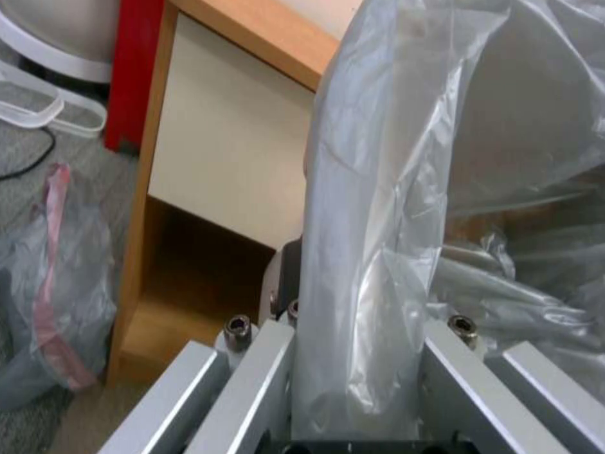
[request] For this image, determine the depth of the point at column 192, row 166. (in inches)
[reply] It's about 13 inches away.
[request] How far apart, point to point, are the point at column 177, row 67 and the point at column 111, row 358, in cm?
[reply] Estimated: 33 centimetres.
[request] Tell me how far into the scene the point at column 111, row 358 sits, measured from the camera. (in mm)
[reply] Somewhere near 433 millimetres.
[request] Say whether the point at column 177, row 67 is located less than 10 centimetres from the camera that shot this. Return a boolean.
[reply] False
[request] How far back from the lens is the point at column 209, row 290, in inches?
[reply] Close to 23 inches.
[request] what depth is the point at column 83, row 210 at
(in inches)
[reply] It's 18 inches away.
